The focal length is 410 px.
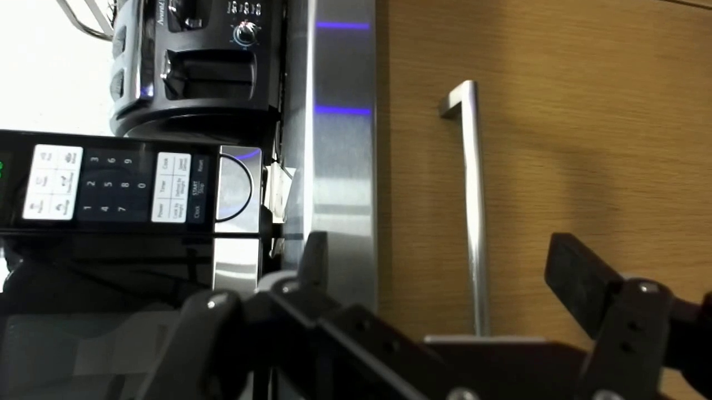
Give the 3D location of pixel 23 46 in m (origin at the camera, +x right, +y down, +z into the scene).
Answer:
(-0.689, -0.318, 0.837)

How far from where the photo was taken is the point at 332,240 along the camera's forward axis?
7.92 inches

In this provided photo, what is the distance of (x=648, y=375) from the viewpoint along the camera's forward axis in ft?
0.25

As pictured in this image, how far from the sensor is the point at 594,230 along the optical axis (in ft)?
0.88

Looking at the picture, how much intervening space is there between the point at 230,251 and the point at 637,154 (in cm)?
34.3

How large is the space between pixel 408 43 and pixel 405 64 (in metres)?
0.01

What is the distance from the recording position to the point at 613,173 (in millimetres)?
283

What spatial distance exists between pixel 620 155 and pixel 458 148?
0.13 m

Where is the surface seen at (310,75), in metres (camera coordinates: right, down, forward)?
(-0.026, -0.066, 0.215)

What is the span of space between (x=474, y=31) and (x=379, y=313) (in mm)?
196

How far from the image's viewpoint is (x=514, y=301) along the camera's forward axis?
0.24m

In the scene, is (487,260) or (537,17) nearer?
(487,260)

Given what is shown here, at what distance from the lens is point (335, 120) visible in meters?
0.21

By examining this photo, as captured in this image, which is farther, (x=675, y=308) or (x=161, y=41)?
(x=161, y=41)

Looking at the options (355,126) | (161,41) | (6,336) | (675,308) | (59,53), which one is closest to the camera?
(675,308)

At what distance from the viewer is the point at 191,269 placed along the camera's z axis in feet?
1.21

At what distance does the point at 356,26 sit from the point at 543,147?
14.5 centimetres

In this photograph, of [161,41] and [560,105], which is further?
[161,41]

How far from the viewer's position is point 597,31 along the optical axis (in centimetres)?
30.8

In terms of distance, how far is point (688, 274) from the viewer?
28.5 cm

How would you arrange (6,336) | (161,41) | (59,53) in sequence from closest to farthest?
1. (6,336)
2. (161,41)
3. (59,53)

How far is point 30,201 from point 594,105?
456mm

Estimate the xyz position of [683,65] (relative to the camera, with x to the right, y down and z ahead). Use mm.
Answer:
(252, -107, 319)
